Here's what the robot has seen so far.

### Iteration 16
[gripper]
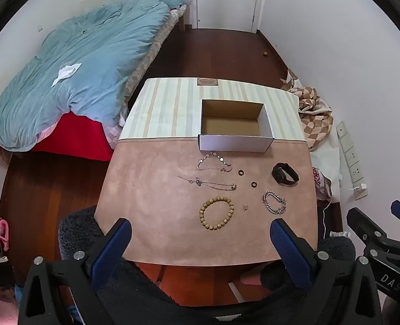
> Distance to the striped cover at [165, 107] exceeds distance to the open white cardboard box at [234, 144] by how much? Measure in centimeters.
10.6 cm
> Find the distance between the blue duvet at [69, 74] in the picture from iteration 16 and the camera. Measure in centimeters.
38.6 cm

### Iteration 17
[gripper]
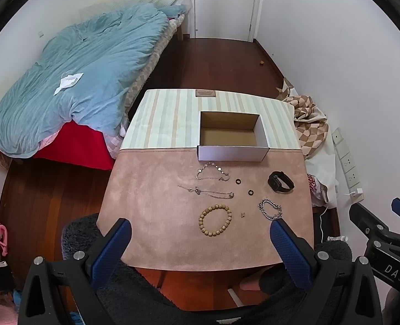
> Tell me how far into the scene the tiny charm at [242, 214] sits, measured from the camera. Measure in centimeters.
38.0 cm
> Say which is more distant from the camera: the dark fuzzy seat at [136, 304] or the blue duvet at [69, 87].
The blue duvet
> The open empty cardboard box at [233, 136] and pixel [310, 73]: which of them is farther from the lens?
Pixel [310, 73]

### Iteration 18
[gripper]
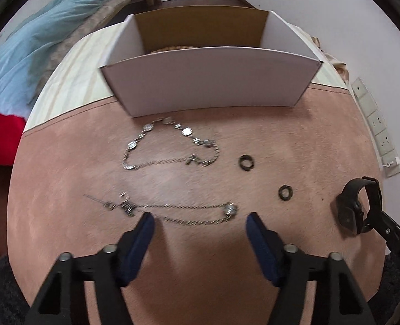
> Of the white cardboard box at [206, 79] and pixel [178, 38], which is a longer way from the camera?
Pixel [178, 38]

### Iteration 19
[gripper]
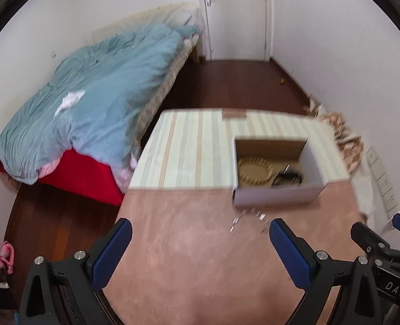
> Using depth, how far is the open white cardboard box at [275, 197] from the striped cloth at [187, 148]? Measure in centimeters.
24.5 cm
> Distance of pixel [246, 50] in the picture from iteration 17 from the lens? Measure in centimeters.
182.7 cm

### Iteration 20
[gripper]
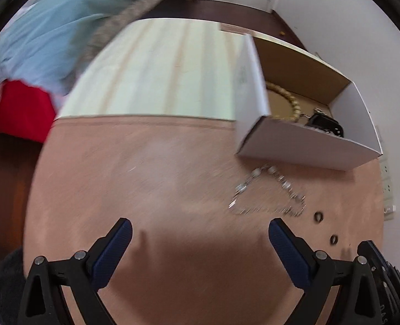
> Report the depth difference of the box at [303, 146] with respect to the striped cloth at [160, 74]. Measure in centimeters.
-7.5 cm
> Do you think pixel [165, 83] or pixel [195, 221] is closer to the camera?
Pixel [195, 221]
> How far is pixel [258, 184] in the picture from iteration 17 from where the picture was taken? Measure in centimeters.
42.5 cm
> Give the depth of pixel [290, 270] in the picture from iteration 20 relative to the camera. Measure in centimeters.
6.9 cm
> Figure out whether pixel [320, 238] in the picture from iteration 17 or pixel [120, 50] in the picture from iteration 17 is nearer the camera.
Pixel [120, 50] in the picture from iteration 17
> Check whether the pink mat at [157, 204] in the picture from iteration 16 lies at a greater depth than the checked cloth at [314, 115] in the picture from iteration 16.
No
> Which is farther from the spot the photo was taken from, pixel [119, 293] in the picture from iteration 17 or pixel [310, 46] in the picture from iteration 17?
Pixel [310, 46] in the picture from iteration 17
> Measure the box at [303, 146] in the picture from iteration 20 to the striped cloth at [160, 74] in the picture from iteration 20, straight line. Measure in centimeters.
18.5 cm
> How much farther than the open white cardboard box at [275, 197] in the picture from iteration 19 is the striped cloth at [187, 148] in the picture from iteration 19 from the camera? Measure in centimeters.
14.8 cm
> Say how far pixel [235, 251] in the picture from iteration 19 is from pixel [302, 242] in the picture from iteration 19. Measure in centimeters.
22.2 cm
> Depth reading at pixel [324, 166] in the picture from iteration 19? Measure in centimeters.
35.0 cm
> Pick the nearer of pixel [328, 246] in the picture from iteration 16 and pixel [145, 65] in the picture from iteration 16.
Pixel [328, 246] in the picture from iteration 16
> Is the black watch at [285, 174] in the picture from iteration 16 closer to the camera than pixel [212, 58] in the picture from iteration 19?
Yes
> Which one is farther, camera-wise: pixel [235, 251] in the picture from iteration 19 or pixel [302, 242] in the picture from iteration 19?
Pixel [235, 251] in the picture from iteration 19
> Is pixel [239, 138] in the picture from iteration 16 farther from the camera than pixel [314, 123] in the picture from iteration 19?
No
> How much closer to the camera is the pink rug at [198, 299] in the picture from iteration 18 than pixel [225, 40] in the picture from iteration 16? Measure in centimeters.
158.7 cm
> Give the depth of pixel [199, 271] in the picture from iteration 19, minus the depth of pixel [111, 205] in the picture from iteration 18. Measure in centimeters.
11.9 cm
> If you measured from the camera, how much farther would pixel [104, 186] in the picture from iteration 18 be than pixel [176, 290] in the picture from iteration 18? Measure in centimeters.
3.0 cm
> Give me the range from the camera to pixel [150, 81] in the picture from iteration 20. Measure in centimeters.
18.9 cm
